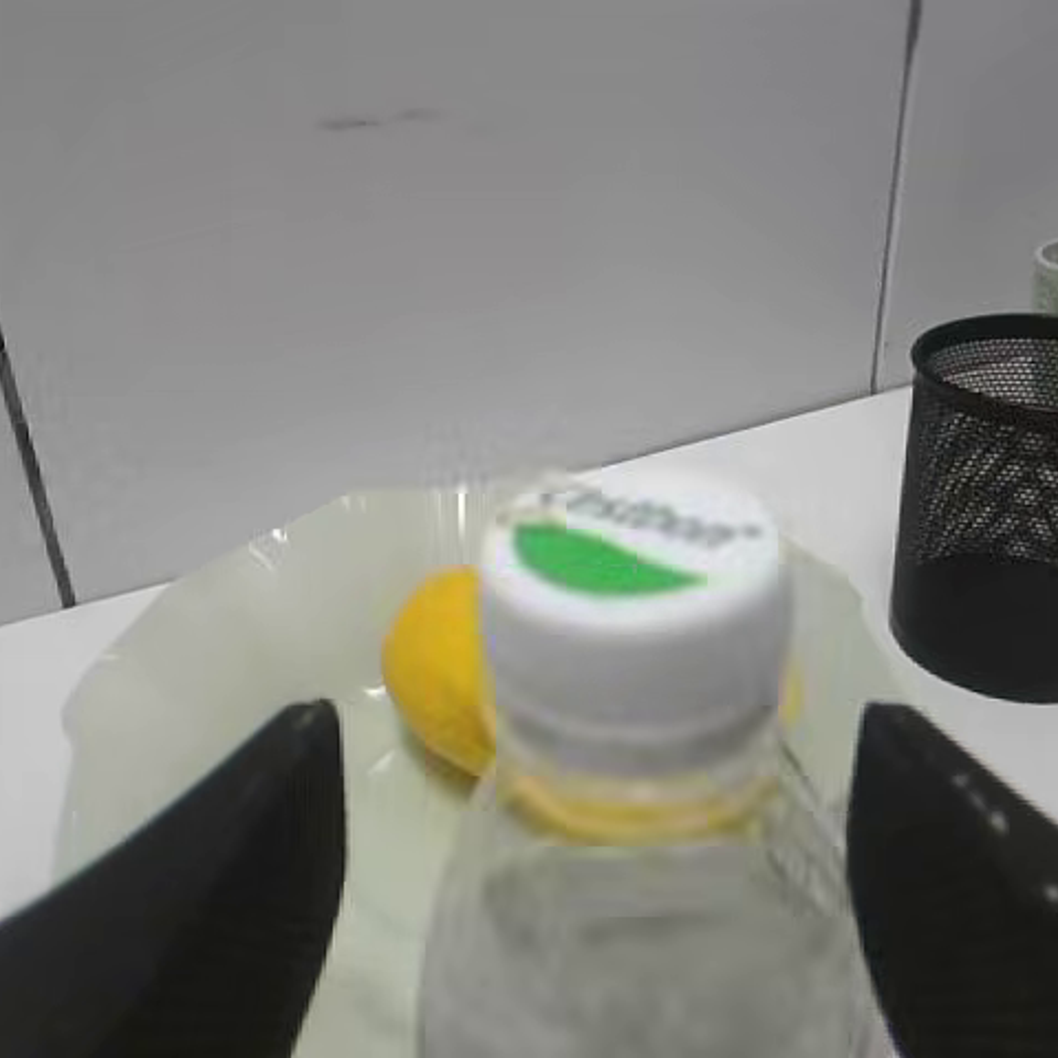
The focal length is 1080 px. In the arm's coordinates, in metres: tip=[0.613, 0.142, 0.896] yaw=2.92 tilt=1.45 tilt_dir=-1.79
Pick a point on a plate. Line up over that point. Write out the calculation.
Plate: at (281, 622)
Going straight down, the gripper lands at: (586, 777)
Offset right in the image ≈ -0.093 m
Offset up in the image ≈ 0.187 m
Image right, in the arm's axes = (cos(yaw), sin(yaw)) = (cos(2.92), sin(2.92)) = (-0.976, 0.220)
Image up, in the arm's axes = (-sin(yaw), cos(yaw)) = (-0.220, -0.976)
Move = offset right × image right + offset up × image up = -0.093 × (-0.976, 0.220) + 0.187 × (-0.220, -0.976) = (0.050, -0.203) m
New position = tip + move = (0.613, 0.142) + (0.050, -0.203) = (0.663, -0.061) m
Distance to move = √(0.050² + (-0.203)²) = 0.209 m
Already lined up (within 0.02 m)? 0.209 ≥ 0.02, so no
